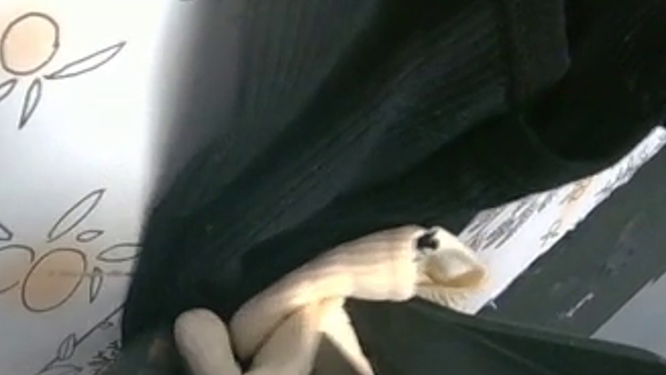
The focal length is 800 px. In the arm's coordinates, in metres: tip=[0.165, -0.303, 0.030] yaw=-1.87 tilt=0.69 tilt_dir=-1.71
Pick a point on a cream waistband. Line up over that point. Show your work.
Cream waistband: at (302, 318)
Where the gripper would land: (195, 303)
Gap right in the picture ≈ 0.005 m
Gap up in the picture ≈ 0.014 m
Picture right, in the arm's axes = (cos(yaw), sin(yaw)) = (cos(-1.87), sin(-1.87)) = (-0.295, -0.956)
Picture up, in the arm's axes = (-sin(yaw), cos(yaw)) = (0.956, -0.295)
Move = gap right · picture right + gap up · picture up = 0.005 · (-0.295, -0.956) + 0.014 · (0.956, -0.295) = (0.012, -0.009) m
Target = tip + move = (0.165, -0.303) + (0.012, -0.009) = (0.177, -0.312) m
Distance to move = √(0.012² + (-0.009)²) = 0.015 m
Lined up already (within 0.02 m)? 0.015 < 0.02, so yes
